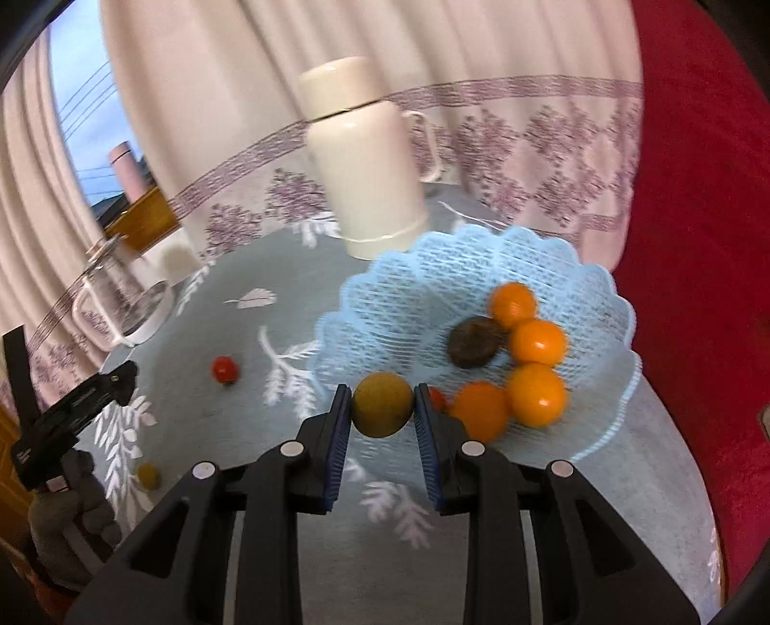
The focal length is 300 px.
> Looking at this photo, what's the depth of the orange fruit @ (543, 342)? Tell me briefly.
172 millimetres, roughly.
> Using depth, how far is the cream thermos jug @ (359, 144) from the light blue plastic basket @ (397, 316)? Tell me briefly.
Around 184 millimetres, point to point.
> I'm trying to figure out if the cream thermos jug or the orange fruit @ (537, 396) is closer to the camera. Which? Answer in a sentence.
The orange fruit is in front.
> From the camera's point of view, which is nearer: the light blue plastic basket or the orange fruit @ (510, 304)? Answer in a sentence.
The orange fruit is nearer the lens.
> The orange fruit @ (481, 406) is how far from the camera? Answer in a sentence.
It's roughly 154 millimetres from the lens.
